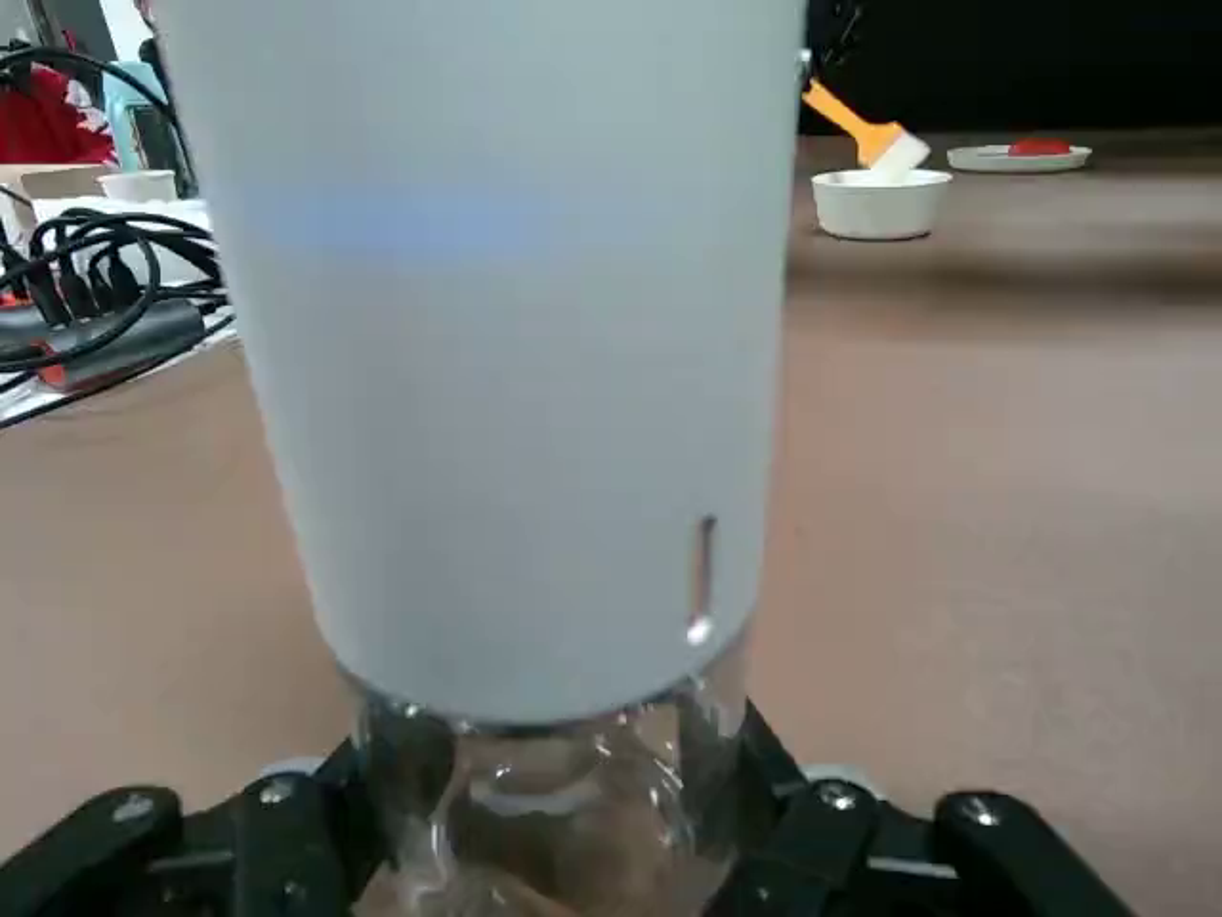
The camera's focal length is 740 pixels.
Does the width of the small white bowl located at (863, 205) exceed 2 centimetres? yes
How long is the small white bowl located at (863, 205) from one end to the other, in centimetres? 10.0 centimetres
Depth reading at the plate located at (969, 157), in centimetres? 103.7 centimetres
